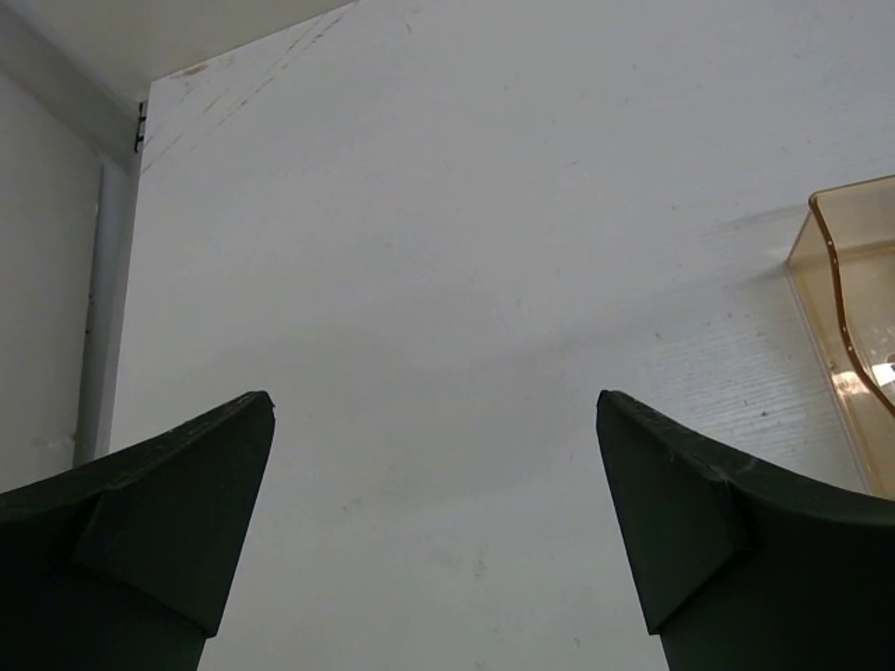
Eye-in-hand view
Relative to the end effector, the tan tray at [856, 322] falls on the right.
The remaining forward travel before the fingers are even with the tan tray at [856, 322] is 0.123 m.
